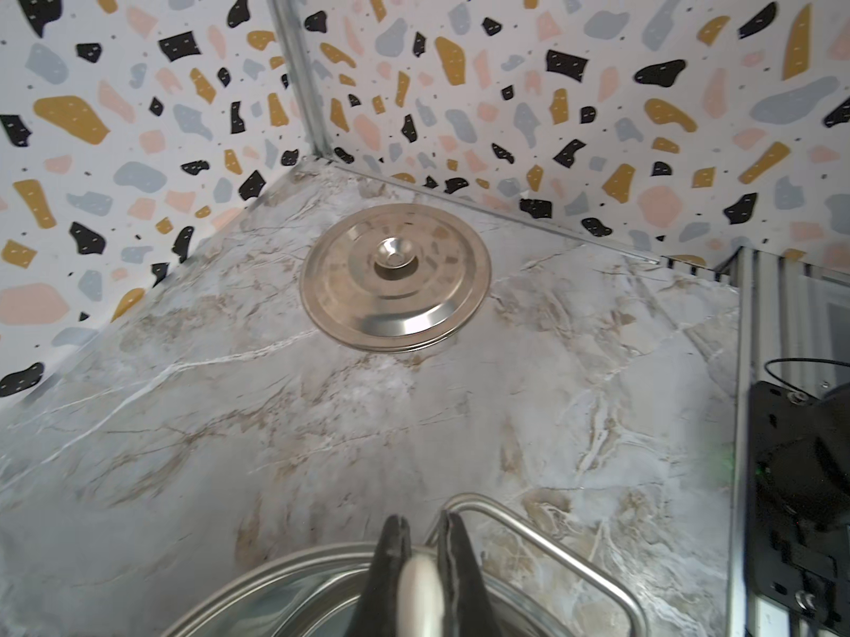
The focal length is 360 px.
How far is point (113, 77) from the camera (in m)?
0.405
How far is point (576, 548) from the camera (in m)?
0.311
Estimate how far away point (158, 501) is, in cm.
34.3
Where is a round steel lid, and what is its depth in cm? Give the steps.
Pixel: (395, 275)
Edges: (301, 277), (490, 277)
Size in the image = 490 - 301 = 189 px
Physical size ≈ 25.7 cm
Depth = focal length × physical size / size in the image = 360 × 25.7 / 189 = 49.0 cm
